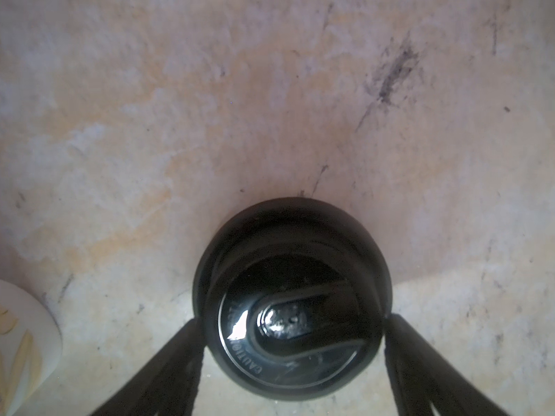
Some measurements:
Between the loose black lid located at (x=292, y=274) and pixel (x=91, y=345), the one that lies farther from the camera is pixel (x=91, y=345).
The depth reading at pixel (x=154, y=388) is 0.065 metres.
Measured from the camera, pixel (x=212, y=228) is 0.107 metres away.
